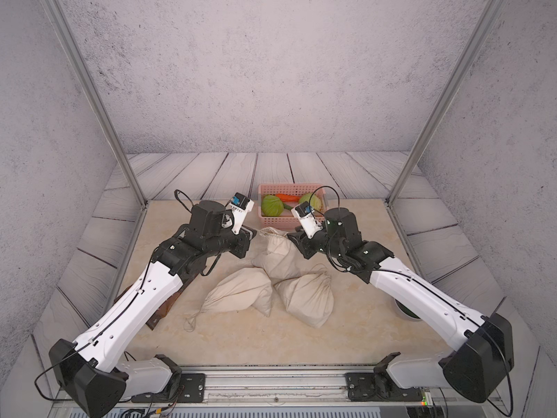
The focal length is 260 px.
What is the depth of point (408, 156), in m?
1.086
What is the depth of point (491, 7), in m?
0.712
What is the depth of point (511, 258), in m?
0.692
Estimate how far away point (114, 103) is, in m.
0.924
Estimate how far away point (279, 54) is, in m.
0.818
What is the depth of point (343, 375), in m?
0.781
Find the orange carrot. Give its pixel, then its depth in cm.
(283, 196), 123.1 cm
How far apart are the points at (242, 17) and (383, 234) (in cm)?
93.9
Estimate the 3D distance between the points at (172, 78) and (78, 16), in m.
0.280
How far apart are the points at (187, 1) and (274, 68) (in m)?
0.302
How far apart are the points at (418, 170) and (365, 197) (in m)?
0.253
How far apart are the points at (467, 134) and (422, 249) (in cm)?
45.8
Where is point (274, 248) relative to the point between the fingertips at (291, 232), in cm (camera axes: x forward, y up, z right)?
-0.8, -4.7, -5.0
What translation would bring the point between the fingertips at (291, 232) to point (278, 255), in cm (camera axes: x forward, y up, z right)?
1.2, -7.2, -3.6
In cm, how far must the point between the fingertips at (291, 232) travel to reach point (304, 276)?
17.7
